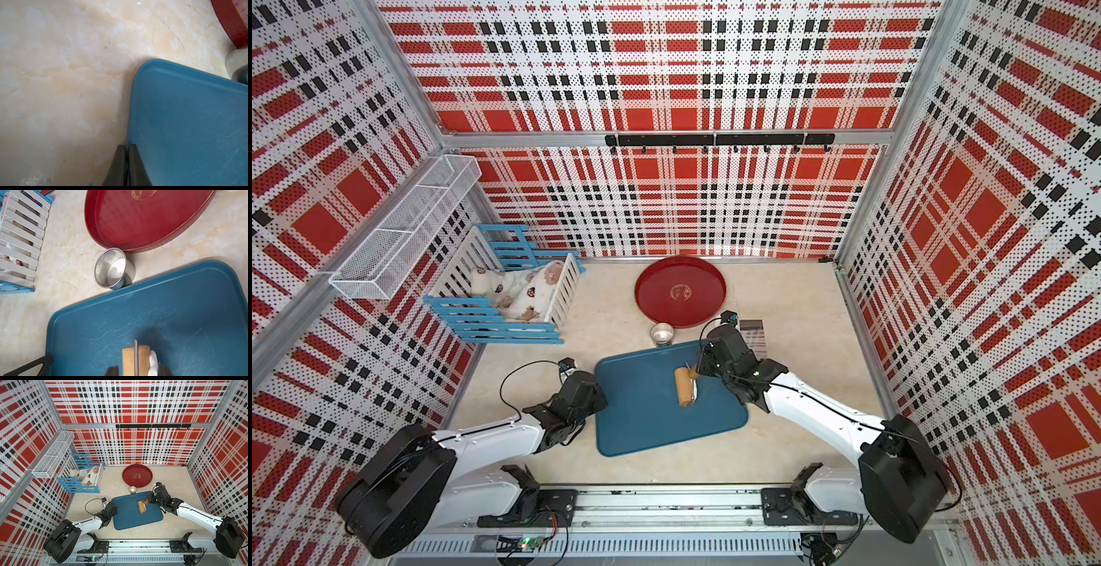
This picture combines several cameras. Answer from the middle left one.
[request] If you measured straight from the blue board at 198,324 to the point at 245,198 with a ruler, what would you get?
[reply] About 18.3 centimeters, straight-line.
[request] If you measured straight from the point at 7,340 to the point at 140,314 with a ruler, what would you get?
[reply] About 43.5 centimeters, straight-line.
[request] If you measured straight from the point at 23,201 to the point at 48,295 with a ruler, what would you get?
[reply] About 27.0 centimeters, straight-line.
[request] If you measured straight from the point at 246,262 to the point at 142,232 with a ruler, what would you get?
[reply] About 17.4 centimeters, straight-line.
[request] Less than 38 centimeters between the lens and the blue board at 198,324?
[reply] yes
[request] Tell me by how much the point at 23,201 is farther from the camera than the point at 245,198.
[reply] It's 25.6 centimeters deeper.
